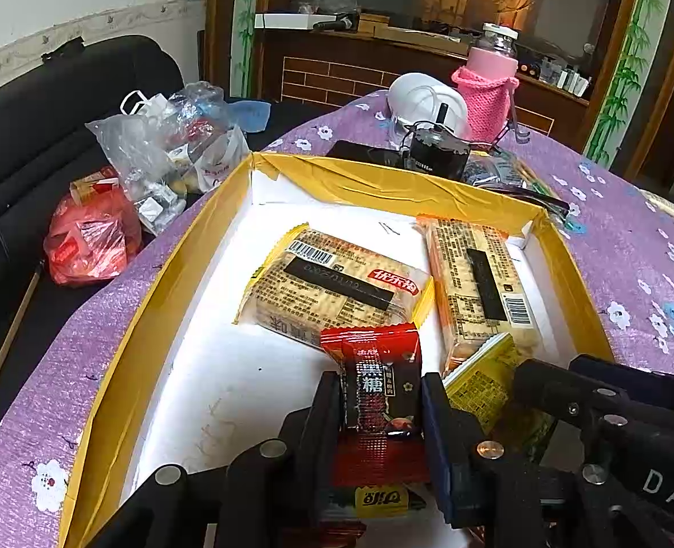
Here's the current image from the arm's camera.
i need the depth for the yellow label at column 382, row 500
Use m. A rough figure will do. Around 0.10 m
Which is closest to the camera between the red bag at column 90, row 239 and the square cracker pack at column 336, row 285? The square cracker pack
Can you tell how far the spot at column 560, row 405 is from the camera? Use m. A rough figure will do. Around 0.10 m
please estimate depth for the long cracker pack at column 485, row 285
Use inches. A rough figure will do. Around 8 in
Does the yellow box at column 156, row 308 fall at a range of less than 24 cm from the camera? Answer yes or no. Yes
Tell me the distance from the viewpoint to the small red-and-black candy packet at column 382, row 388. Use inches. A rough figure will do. Around 4 in
